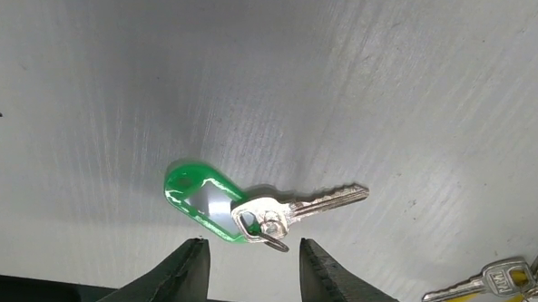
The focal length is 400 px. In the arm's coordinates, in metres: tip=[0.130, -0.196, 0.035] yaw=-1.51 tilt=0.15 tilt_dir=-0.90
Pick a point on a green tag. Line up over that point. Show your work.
Green tag: at (201, 193)
Going straight down, the gripper lands at: (249, 220)
Offset right in the image: about -0.017 m
Offset up in the image: about 0.014 m
Image right, in the arm's axes = (cos(yaw), sin(yaw)) = (cos(-1.51), sin(-1.51)) = (0.061, -0.998)
Image up, in the arm's axes = (-sin(yaw), cos(yaw)) = (0.998, 0.061)
Move = offset right * image right + offset up * image up = -0.017 * (0.061, -0.998) + 0.014 * (0.998, 0.061) = (0.013, 0.018) m
New position = tip + move = (0.130, -0.196) + (0.013, 0.018) = (0.143, -0.178) m
Distance to move = sqrt(0.013^2 + 0.018^2) = 0.022 m
Lined up already (within 0.02 m)? 0.022 >= 0.02, so no
